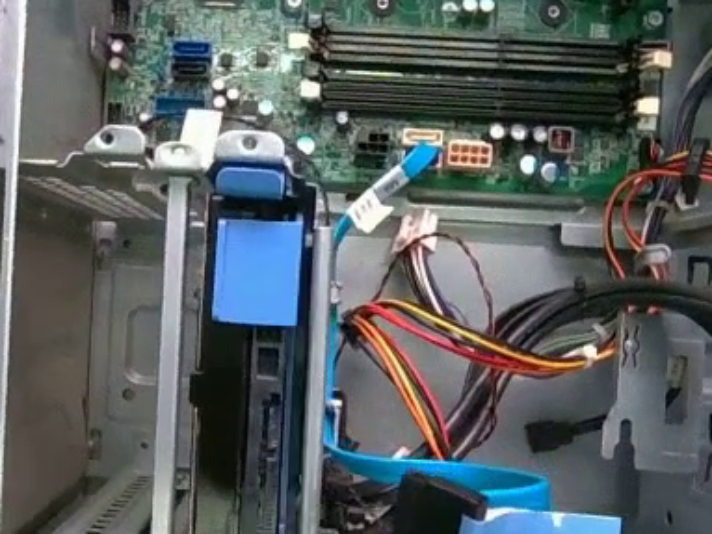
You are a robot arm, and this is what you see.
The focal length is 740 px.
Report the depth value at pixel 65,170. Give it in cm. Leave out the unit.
18.7
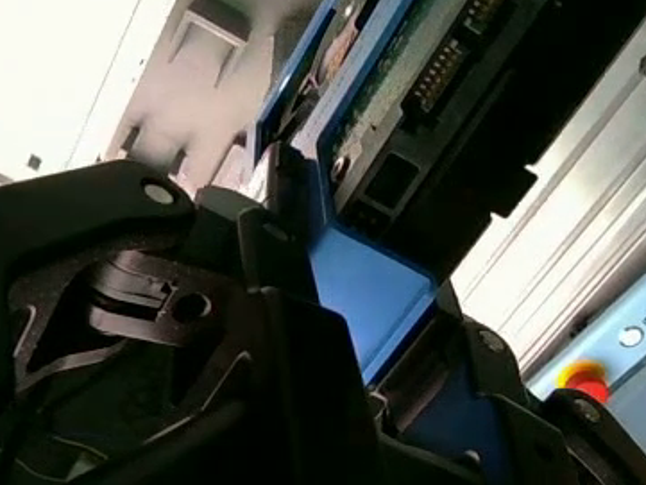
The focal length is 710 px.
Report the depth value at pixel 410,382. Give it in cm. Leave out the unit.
13.1
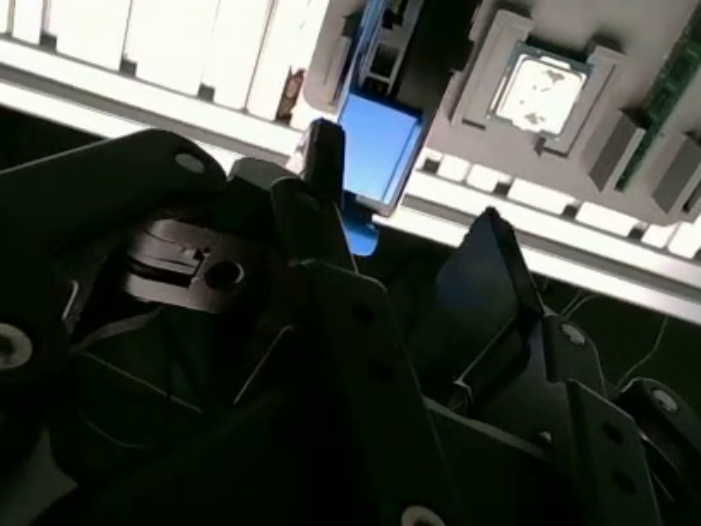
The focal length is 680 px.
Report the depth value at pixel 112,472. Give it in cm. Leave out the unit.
6.6
